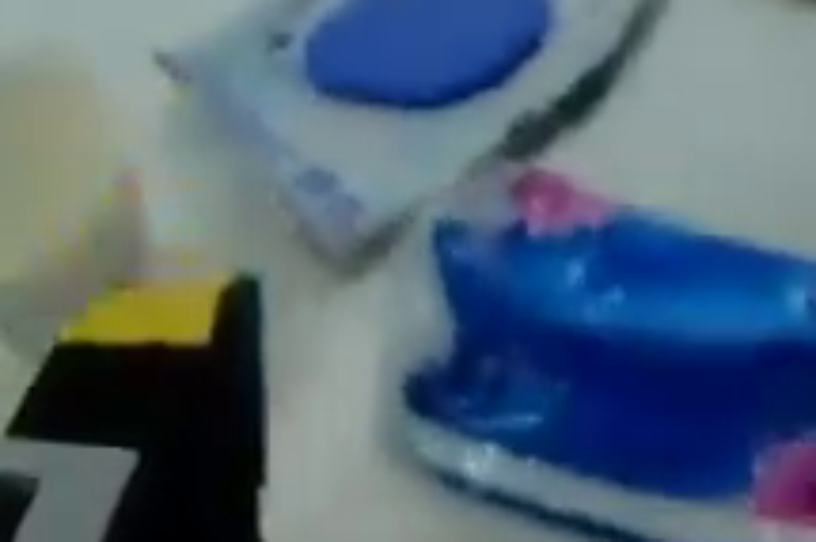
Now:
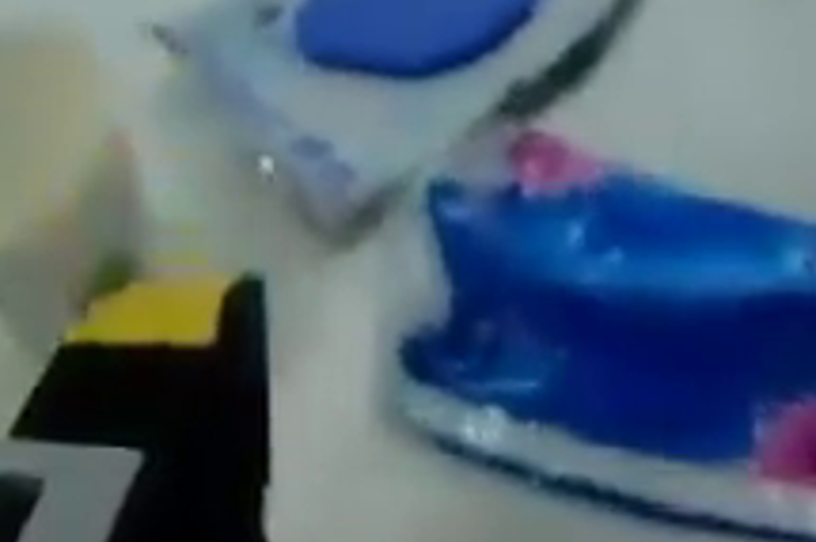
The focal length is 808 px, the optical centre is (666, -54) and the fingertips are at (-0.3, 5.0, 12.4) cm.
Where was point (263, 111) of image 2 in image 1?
[271, 142]
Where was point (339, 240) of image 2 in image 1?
[346, 270]
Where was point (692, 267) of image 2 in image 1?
[694, 307]
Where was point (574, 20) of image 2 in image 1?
[584, 52]
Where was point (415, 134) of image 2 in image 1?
[422, 167]
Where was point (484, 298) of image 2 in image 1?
[489, 335]
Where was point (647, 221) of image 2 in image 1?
[649, 259]
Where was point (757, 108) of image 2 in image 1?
[763, 144]
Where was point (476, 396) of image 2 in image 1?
[478, 432]
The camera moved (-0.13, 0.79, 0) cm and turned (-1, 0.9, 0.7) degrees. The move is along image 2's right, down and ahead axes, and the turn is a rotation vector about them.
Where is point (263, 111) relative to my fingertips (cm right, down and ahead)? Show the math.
Same point in image 1: (271, 142)
Lens distortion: too large to triangulate
Depth by eye ≈ 22.7 cm
Right of the camera ≈ -12.6 cm
Down from the camera ≈ 5.2 cm
From the fingertips = (right, down, depth) - fingertips = (-12.6, 5.2, 22.7) - (-0.3, 5.0, 12.4) = (-12.3, 0.2, 10.3) cm
Between the fingers? no
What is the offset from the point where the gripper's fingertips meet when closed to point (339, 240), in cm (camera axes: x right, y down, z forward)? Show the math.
Same point in image 1: (346, 270)
Lens distortion: too large to triangulate
Depth by eye ≈ 21.3 cm
Right of the camera ≈ -9.6 cm
Down from the camera ≈ 8.7 cm
From the fingertips = (right, down, depth) - fingertips = (-9.6, 8.7, 21.3) - (-0.3, 5.0, 12.4) = (-9.3, 3.7, 8.9) cm
Between the fingers? no
